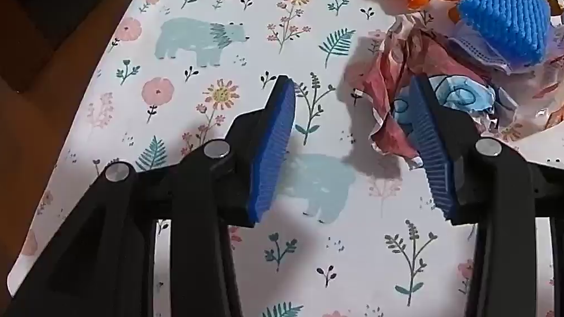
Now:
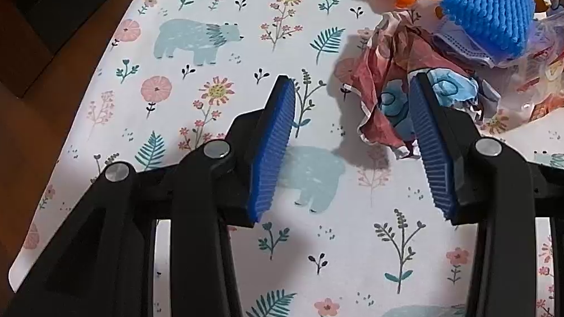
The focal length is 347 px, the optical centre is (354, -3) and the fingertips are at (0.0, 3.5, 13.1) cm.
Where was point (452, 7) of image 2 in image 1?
[470, 11]
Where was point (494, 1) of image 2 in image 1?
[512, 5]
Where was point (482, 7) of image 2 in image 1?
[501, 12]
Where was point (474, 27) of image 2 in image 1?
[492, 32]
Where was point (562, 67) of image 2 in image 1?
out of view
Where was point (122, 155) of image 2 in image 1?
[122, 159]
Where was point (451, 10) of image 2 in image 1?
[469, 14]
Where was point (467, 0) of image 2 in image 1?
[485, 4]
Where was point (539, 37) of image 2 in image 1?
[557, 43]
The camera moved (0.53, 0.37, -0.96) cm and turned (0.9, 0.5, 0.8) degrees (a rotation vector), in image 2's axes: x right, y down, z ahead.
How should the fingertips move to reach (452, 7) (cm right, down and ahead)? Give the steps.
Same point in image 1: (470, 11)
Lens distortion: too large to triangulate
Estimated depth ≈ 17.9 cm
Right of the camera = (x - centre x) × depth / focal length = (452 - 354) × 17.9 / 347 = 5.1 cm
Down from the camera = (y - centre y) × depth / focal length = (7 - (-3)) × 17.9 / 347 = 0.5 cm
Offset = (right, down, depth) - fingertips = (5.1, 0.5, 17.9) - (0.0, 3.5, 13.1) = (5.1, -3.0, 4.8) cm
Between the fingers? no
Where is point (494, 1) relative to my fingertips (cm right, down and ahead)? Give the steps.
Same point in image 1: (512, 5)
Lens distortion: too large to triangulate
Estimated depth ≈ 18.6 cm
Right of the camera ≈ 8.0 cm
Down from the camera ≈ 0.3 cm
Offset = (right, down, depth) - fingertips = (8.0, 0.3, 18.6) - (0.0, 3.5, 13.1) = (8.0, -3.2, 5.5) cm
Between the fingers? no
